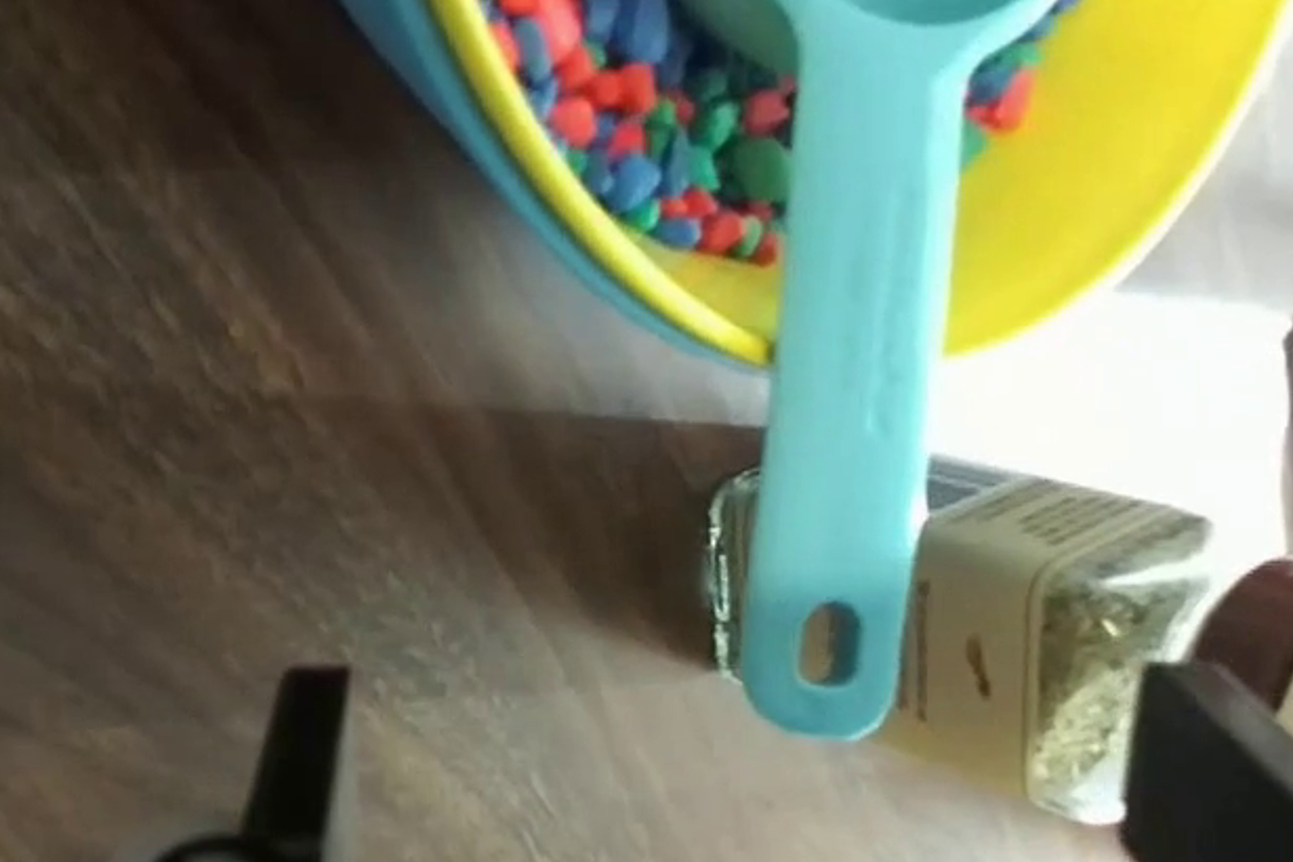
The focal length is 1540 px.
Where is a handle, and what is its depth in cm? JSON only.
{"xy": [881, 93], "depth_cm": 18.5}
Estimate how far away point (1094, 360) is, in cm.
36.3
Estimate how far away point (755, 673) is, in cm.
18.3
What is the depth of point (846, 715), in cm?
18.6
